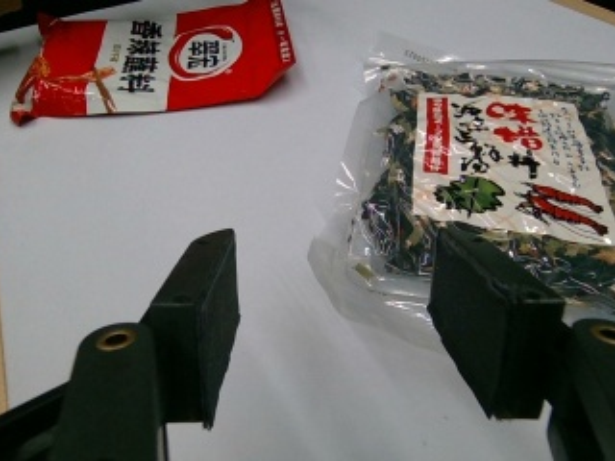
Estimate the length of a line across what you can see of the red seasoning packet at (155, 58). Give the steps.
Actual size ≈ 19.9 cm
Edges: (29, 70), (292, 46)
Size in the image = √((292 - 29)² + (70 - 46)²) = 264 px
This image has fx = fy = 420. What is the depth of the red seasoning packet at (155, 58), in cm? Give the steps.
Distance from the camera = focal length · actual size / size in the image = 420 · 19.9 / 264 = 31.7 cm
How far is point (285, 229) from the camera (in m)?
0.230
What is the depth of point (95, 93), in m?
0.309
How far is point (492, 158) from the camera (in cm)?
23.3
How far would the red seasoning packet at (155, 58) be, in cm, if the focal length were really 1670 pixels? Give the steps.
Distance from the camera = focal length · actual size / size in the image = 1670 · 19.9 / 264 = 125.9 cm
